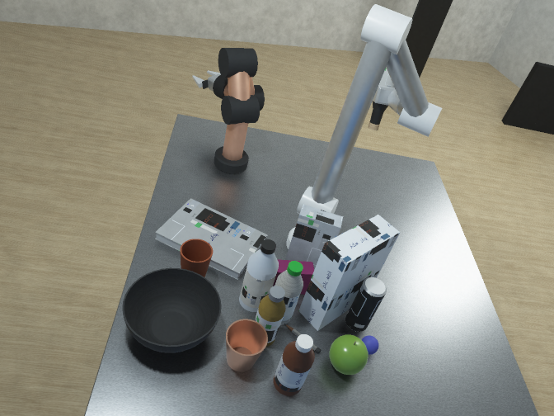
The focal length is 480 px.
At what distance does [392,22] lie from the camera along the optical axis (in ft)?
2.939

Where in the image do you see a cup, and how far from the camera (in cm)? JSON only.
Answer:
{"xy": [245, 342], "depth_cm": 97.6}

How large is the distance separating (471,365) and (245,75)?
90.0 centimetres

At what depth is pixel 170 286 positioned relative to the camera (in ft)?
3.344

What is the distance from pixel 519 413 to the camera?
997 millimetres

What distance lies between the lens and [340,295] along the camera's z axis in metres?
1.002

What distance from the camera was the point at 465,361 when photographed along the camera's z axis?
1072 millimetres

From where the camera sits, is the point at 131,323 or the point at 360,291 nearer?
the point at 131,323

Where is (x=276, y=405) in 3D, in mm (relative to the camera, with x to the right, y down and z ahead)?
(-1, 373, 908)

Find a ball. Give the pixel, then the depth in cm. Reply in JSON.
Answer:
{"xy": [371, 344], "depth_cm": 100.9}

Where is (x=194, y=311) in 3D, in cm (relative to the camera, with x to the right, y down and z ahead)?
(-17.3, 21.6, 101.4)

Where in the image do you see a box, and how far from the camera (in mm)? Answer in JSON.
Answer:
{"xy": [312, 234], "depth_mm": 1079}

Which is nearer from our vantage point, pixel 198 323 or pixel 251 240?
pixel 198 323

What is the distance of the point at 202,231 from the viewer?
117.6cm

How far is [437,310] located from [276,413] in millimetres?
497

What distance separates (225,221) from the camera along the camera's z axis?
1.218m

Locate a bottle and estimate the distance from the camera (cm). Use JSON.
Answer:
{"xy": [259, 276], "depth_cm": 98.0}

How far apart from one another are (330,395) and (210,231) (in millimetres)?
474

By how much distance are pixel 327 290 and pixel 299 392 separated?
20.4 centimetres

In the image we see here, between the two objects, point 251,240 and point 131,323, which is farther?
point 251,240

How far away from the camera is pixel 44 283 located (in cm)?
175.5
